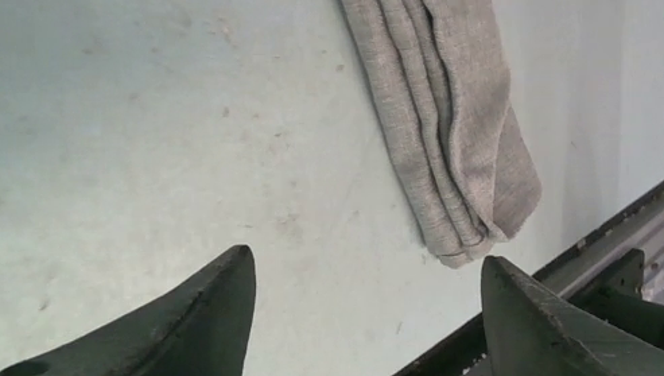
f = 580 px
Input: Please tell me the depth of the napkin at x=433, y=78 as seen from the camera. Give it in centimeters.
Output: 27.7 cm
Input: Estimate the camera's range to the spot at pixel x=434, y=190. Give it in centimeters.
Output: 29.3 cm
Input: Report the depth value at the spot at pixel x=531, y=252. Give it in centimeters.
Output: 39.6 cm
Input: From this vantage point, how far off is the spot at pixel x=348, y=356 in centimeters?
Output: 28.8 cm
